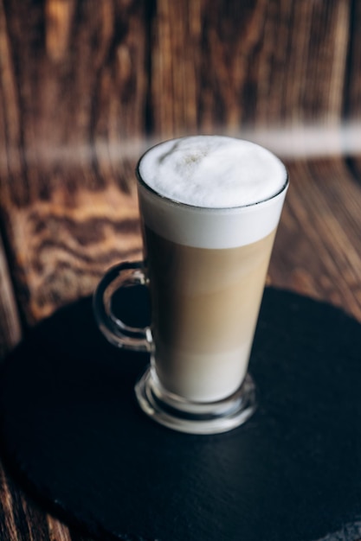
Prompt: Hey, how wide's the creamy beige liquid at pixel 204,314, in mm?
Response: around 57 mm

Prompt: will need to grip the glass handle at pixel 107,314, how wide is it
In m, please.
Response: around 0.033 m

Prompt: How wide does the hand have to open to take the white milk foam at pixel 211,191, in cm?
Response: around 7.4 cm

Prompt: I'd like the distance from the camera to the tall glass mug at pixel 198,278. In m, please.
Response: around 0.595 m

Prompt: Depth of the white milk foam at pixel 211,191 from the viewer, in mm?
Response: around 567 mm

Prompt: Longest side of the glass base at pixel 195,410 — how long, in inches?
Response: around 2.6 in

